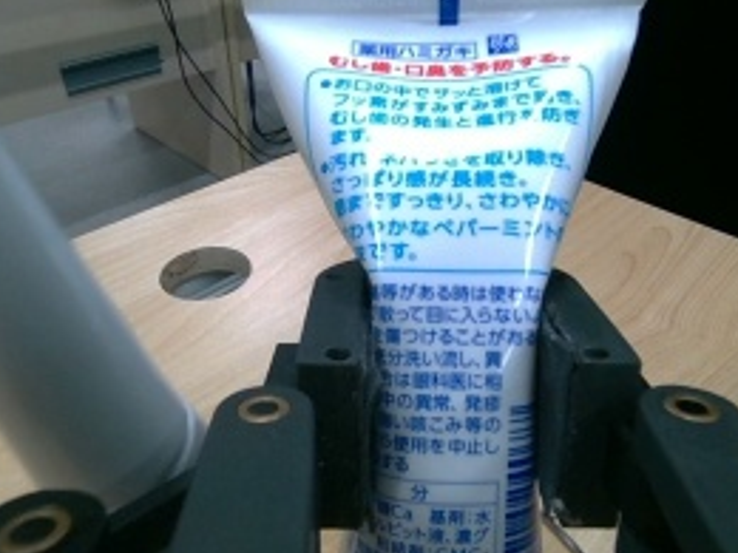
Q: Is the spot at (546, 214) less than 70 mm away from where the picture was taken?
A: no
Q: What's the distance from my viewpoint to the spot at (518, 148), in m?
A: Looks like 0.090 m.
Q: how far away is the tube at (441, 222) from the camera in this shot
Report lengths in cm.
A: Approximately 8.8 cm.
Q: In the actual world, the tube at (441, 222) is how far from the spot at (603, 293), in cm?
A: 26.6 cm
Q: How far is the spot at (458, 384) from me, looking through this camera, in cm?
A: Around 8.3 cm.
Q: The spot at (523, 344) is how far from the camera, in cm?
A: Estimated at 8.5 cm.
